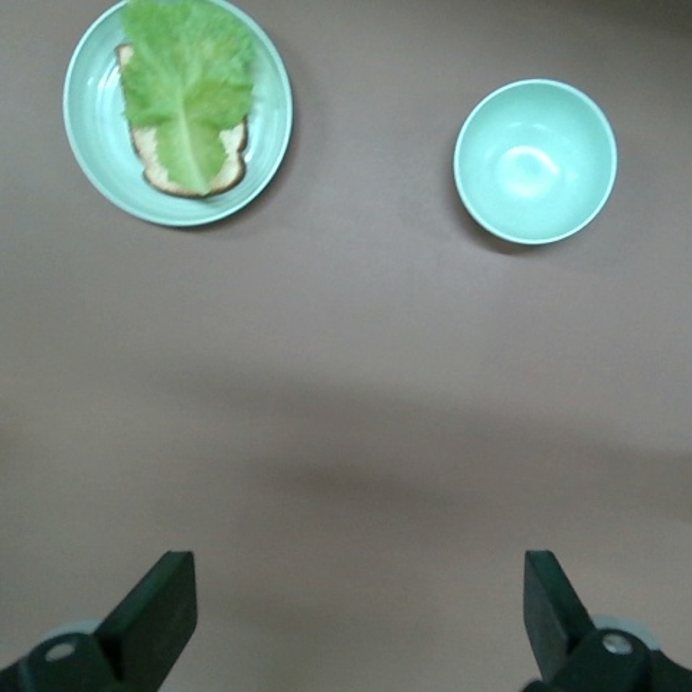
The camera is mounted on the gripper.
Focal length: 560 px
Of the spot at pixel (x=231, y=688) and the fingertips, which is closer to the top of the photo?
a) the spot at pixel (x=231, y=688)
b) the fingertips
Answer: b)
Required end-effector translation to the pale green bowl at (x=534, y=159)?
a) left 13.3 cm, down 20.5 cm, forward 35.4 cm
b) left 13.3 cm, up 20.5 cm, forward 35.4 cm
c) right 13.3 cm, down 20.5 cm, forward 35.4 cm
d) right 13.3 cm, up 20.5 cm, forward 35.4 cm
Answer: d)
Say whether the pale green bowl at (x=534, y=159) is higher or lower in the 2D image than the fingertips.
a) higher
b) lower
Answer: a)
